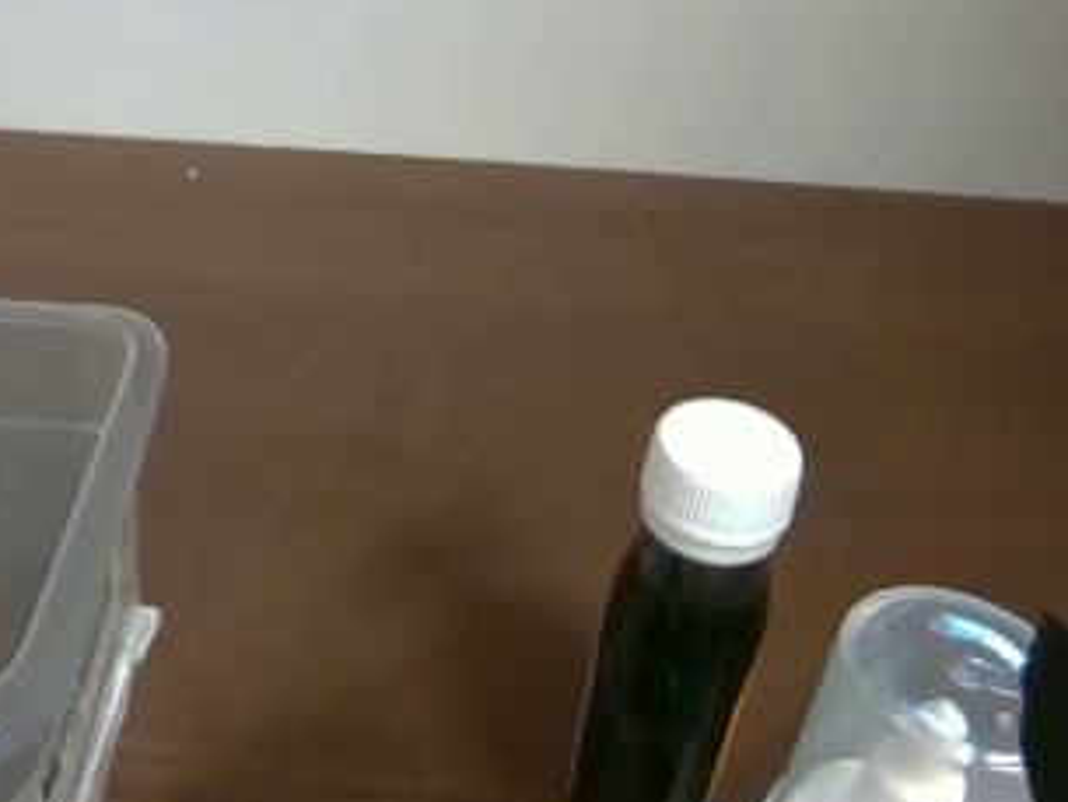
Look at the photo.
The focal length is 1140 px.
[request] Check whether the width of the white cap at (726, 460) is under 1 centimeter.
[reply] No.
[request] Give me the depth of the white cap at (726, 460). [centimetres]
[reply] 22.3
